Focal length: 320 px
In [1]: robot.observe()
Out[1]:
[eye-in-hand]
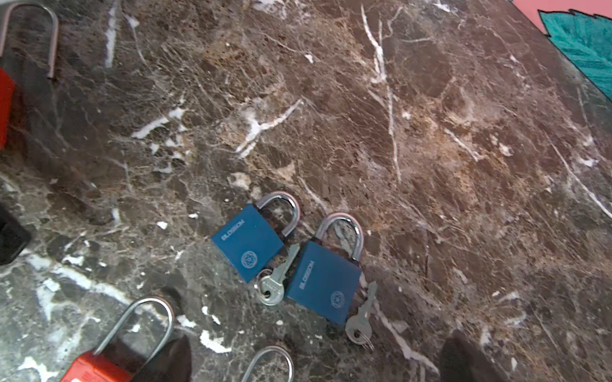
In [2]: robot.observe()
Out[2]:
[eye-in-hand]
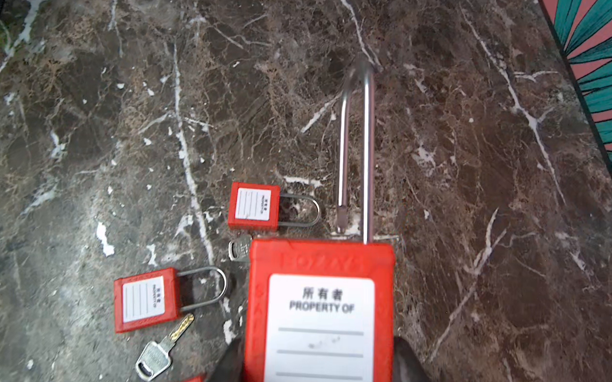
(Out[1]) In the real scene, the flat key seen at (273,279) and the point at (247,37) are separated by 19 cm, point to point.
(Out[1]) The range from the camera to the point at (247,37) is 27 cm.
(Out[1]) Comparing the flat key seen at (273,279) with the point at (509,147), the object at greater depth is the point at (509,147).
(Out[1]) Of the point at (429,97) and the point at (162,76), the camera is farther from the point at (429,97).
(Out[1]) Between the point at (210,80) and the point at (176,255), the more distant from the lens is the point at (210,80).
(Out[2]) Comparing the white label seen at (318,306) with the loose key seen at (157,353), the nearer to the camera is the white label.
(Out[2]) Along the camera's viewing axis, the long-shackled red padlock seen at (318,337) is 9 cm out.
